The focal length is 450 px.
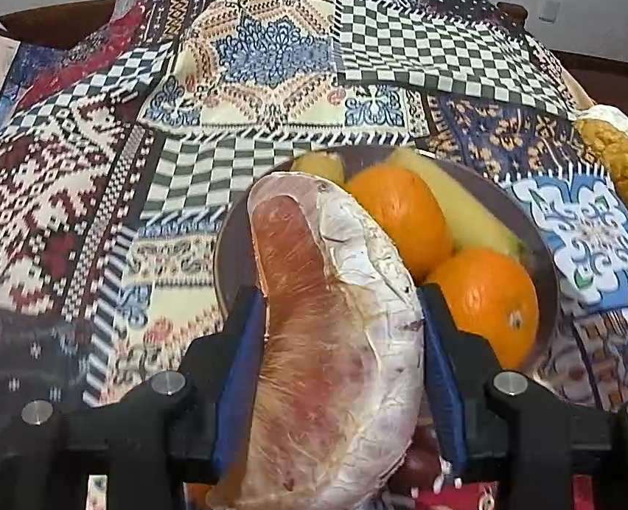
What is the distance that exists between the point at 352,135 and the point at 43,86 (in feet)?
1.24

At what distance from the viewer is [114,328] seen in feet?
0.70

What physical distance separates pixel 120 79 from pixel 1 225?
0.22m

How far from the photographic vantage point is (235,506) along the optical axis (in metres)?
0.10

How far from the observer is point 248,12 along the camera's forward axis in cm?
42.1

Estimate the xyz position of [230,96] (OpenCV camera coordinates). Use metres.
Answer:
(-0.074, -0.135, 0.369)

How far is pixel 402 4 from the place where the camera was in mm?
491

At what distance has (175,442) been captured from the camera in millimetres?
71

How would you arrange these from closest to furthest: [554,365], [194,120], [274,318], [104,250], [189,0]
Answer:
[274,318] → [554,365] → [104,250] → [194,120] → [189,0]

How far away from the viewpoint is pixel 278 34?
44.1 cm

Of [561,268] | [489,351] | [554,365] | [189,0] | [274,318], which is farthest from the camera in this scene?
[189,0]

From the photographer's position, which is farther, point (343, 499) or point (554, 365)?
point (554, 365)

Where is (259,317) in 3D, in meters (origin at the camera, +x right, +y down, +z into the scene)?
(-0.014, 0.016, 0.113)

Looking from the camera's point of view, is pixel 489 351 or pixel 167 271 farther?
pixel 167 271

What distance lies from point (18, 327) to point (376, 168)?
20.1 cm

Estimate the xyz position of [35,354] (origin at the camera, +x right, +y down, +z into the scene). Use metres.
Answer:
(-0.138, 0.054, 0.191)

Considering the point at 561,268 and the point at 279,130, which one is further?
the point at 279,130

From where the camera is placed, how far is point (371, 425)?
0.10 m

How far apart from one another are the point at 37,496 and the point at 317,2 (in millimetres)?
522

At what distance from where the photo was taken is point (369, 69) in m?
0.38

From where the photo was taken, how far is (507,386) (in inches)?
3.05

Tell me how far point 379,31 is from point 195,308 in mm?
392

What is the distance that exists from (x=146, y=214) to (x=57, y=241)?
6.1cm
